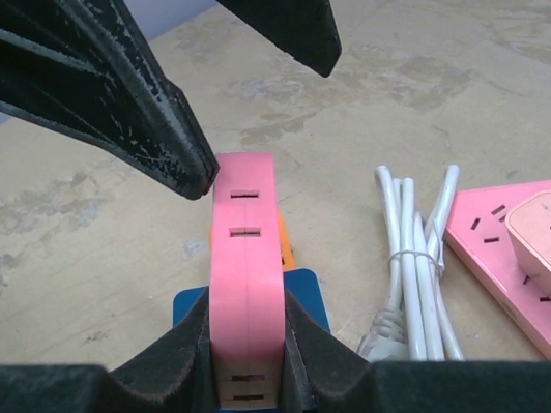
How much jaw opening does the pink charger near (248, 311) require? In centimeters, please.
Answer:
1.6 cm, roughly.
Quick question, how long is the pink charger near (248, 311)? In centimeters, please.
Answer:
My estimate is 6.7 cm.
